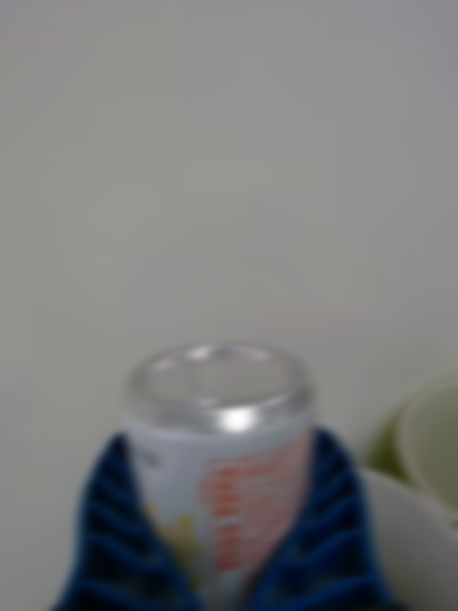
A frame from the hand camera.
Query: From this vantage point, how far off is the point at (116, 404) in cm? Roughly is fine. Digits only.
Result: 28
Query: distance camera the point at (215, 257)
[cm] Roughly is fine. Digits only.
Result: 28
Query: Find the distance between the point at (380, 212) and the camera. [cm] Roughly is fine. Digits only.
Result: 34
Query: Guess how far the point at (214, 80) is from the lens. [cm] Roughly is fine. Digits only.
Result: 25
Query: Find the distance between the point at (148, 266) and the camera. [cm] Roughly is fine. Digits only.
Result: 26
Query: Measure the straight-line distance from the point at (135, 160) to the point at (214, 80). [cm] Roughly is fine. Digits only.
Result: 8
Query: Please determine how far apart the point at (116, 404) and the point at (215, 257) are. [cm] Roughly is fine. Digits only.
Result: 13
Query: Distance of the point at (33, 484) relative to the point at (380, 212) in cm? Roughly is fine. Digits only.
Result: 36
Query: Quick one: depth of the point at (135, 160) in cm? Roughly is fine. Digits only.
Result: 24
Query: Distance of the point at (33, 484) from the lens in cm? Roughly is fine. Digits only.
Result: 27
